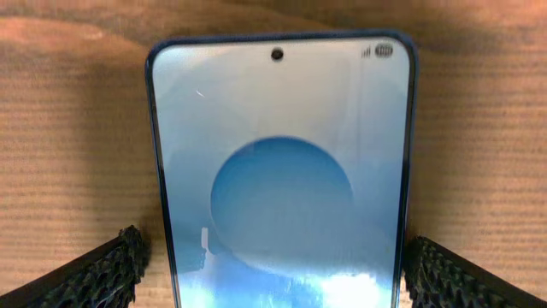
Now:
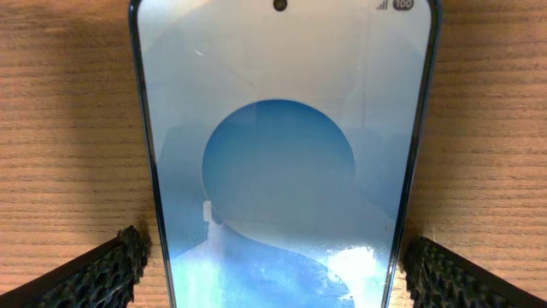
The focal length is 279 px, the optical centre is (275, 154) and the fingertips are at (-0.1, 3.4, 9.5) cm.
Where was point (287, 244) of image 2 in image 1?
[290, 271]
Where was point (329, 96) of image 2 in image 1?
[324, 132]
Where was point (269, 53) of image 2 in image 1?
[269, 97]
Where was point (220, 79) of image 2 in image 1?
[224, 120]
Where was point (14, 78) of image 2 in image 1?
[34, 112]
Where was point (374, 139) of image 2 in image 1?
[369, 170]
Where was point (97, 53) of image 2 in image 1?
[113, 93]
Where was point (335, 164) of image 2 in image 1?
[333, 194]
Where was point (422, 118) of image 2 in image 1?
[410, 147]
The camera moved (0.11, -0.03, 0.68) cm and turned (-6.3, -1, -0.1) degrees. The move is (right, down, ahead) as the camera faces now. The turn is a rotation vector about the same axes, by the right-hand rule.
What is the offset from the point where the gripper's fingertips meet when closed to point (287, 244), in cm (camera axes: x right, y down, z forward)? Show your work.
Match in image 1: (290, 271)
Lens distortion: small
Corrected for the turn = (290, 271) rotated by (6.3, 1, 0.1) degrees = (294, 237)
Disparity in x = 294 - 287 = 7 px, too small to triangulate
Depth by eye ≈ 9.3 cm
Right of the camera = (x - centre x) * depth / focal length = (287 - 275) * 9.3 / 279 = 0.4 cm
Down from the camera = (y - centre y) * depth / focal length = (244 - 154) * 9.3 / 279 = 3.0 cm
From the fingertips = (right, down, depth) - fingertips = (0.4, 3.0, 9.3) - (-0.1, 3.4, 9.5) = (0.5, -0.4, -0.2) cm
Between the fingers? yes
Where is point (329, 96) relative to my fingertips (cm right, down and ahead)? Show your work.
Match in image 1: (324, 132)
Lens distortion: small
Corrected for the turn = (324, 132) rotated by (6.3, 1, 0.1) degrees = (330, 101)
Disparity in y = 101 - 96 = 5 px, too small to triangulate
Depth by eye ≈ 7.8 cm
Right of the camera = (x - centre x) * depth / focal length = (329 - 275) * 7.8 / 279 = 1.5 cm
Down from the camera = (y - centre y) * depth / focal length = (96 - 154) * 7.8 / 279 = -1.6 cm
From the fingertips = (right, down, depth) - fingertips = (1.5, -1.6, 7.8) - (-0.1, 3.4, 9.5) = (1.6, -5.0, -1.7) cm
Between the fingers? no
